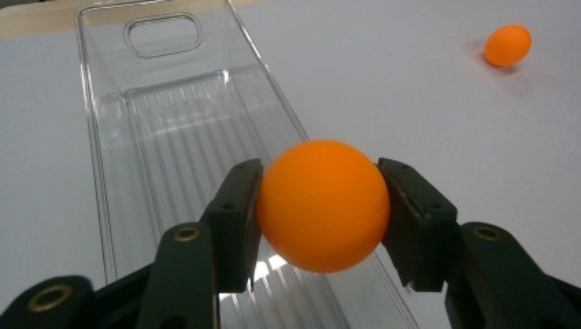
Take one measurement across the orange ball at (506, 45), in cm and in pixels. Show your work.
Physical span ≈ 3.8 cm
Opposite edges: (497, 29), (516, 61)
Apparent span = √((516 − 497)² + (61 − 29)²) = 37 px
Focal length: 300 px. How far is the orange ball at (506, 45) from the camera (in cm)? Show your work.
Distance = focal length × physical span / apparent span = 300 × 3.8 / 37 = 30.8 cm
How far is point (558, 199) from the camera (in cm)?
23.6
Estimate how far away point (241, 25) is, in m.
0.20
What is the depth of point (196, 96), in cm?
25.8
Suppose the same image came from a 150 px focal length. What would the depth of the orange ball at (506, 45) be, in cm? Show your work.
Distance = focal length × physical span / apparent span = 150 × 3.8 / 37 = 15.4 cm
